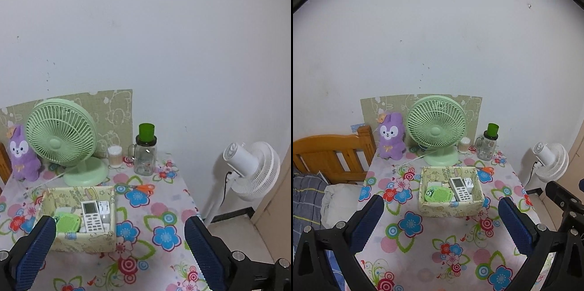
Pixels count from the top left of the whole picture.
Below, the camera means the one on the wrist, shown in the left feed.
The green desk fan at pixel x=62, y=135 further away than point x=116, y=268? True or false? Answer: True
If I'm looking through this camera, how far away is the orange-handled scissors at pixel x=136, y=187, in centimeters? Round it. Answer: 61 cm
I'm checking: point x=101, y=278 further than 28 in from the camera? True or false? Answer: False
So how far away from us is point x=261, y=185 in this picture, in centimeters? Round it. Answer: 63 cm
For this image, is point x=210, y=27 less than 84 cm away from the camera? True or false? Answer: True
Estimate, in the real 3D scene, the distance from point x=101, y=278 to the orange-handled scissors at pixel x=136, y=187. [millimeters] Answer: 330 mm
